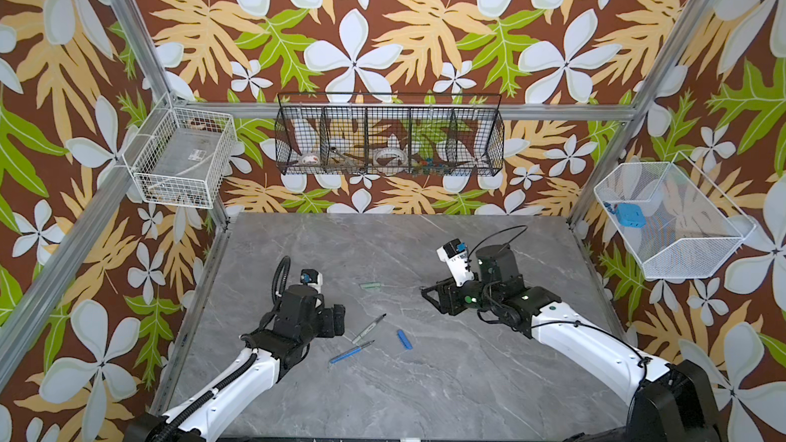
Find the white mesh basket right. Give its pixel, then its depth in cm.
(670, 214), 84.9 cm
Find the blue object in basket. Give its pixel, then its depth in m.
(628, 215), 0.870 m
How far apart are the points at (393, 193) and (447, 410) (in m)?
0.658
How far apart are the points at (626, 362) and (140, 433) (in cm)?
59.8
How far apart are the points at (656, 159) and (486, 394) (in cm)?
70.5
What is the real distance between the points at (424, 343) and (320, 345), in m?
0.268
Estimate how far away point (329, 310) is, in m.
0.773
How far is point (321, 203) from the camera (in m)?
1.220
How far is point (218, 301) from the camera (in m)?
1.039
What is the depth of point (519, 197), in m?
1.203
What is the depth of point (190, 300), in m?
1.080
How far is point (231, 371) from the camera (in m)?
0.539
